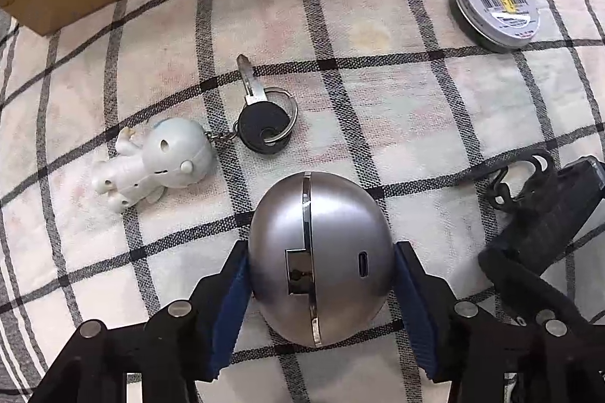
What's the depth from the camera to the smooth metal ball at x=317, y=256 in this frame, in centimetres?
9.6
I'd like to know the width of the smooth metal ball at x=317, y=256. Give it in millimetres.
50
